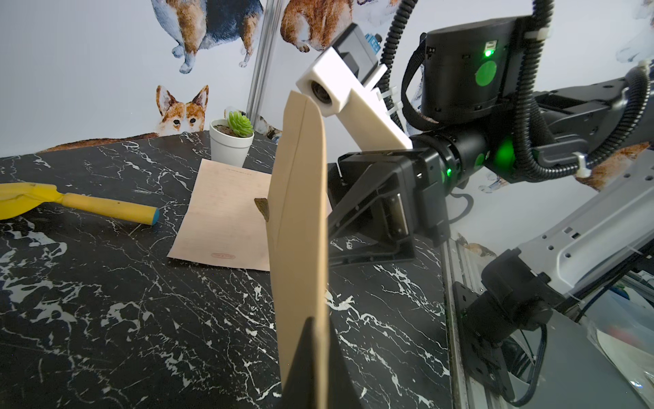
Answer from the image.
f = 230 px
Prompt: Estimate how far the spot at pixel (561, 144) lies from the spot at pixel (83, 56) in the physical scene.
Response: 25.3 inches

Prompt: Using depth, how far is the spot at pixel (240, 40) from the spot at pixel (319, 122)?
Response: 27.4 inches

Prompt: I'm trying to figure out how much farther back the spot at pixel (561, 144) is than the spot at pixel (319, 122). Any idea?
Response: 2.9 inches

